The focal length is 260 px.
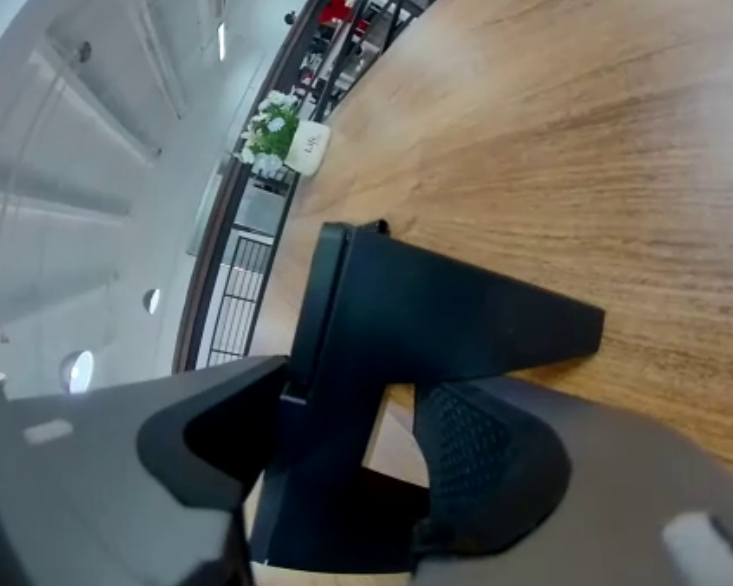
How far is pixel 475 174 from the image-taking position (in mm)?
151

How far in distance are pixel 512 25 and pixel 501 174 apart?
0.439 feet

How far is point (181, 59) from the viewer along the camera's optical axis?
2.857 meters

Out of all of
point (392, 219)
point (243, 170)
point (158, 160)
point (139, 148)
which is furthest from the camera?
point (158, 160)

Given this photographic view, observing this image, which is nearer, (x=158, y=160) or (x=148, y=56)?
(x=148, y=56)

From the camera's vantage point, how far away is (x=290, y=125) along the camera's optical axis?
440 millimetres

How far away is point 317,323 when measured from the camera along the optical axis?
76 mm

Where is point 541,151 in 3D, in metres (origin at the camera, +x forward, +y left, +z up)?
(0.111, -0.094, 0.069)

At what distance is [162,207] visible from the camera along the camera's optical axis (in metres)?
4.328

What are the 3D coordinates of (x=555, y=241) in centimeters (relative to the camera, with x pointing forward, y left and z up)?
(10.4, -8.6, 1.9)

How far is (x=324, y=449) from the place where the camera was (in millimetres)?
79

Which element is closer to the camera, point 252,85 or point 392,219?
point 392,219

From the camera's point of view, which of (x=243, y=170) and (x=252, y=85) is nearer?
(x=243, y=170)

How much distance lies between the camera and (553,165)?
4.13 inches

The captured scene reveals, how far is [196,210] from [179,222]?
461 mm

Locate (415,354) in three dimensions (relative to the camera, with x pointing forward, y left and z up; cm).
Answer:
(7.6, -1.4, -1.8)

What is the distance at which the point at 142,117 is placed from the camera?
2984 millimetres

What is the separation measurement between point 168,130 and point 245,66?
83.12 inches

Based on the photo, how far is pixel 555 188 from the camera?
0.343 feet

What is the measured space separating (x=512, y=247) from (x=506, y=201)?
0.026 meters

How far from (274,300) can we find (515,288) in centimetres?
56.7

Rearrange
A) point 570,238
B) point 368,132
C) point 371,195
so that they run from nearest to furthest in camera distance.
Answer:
point 570,238, point 371,195, point 368,132

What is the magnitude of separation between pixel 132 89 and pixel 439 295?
16.923 feet
